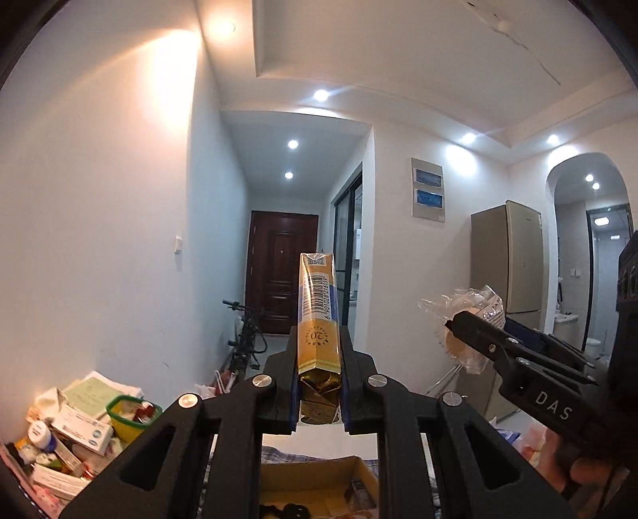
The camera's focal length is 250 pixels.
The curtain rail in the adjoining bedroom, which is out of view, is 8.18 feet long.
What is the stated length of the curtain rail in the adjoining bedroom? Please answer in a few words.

8.18 feet

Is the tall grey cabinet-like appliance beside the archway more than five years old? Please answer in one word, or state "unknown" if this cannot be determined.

Unknown

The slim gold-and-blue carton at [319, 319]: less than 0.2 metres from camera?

Yes

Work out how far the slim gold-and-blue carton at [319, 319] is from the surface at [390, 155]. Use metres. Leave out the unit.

1.96

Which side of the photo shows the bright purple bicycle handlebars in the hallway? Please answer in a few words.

The handlebars are black, not purple.

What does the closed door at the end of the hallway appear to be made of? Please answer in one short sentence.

The door appears to be made of wood.

